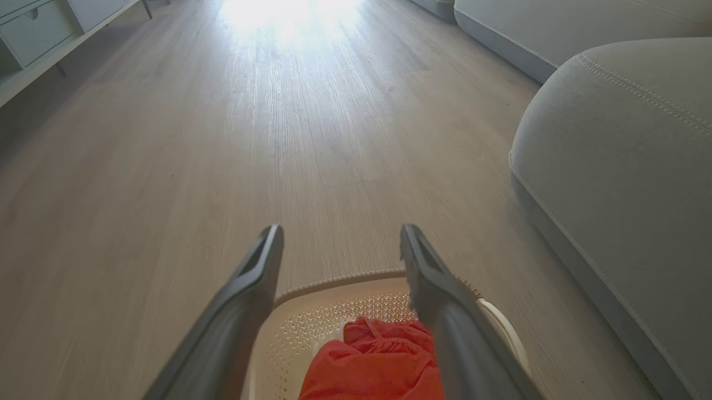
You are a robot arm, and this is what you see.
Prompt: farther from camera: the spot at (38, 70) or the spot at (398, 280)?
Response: the spot at (38, 70)

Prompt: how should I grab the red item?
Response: Pinch a raised fold and lift slowly.

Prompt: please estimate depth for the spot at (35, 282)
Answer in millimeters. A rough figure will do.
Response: 586 mm

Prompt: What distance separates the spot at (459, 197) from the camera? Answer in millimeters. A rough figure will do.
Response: 713 mm

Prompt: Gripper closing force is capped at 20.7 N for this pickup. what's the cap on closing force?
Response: 20.7 N

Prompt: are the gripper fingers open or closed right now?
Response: They're open, with a clear gap between them.

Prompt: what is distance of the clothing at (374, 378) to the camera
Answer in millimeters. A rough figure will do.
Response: 374 mm

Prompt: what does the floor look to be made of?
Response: It looks like wood or wood-effect laminate planks.

